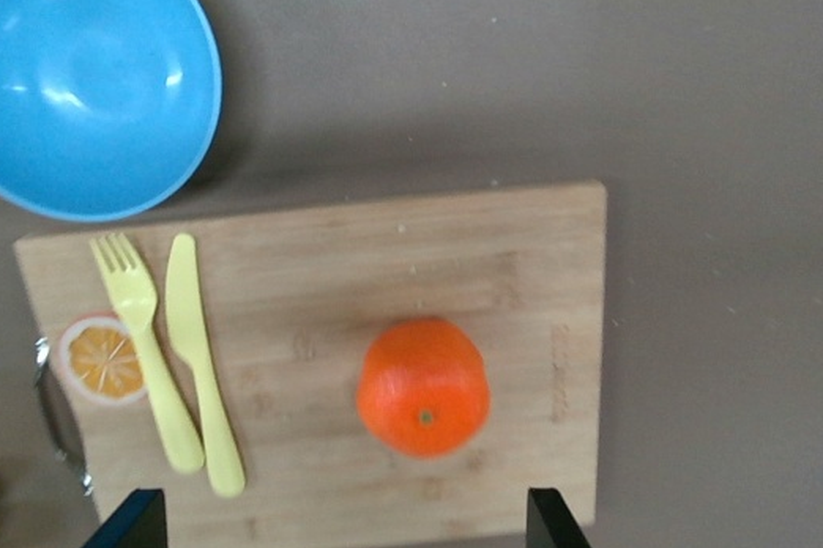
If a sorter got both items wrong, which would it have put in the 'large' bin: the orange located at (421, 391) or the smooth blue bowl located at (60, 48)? the orange
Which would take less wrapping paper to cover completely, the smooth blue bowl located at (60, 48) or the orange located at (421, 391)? the orange
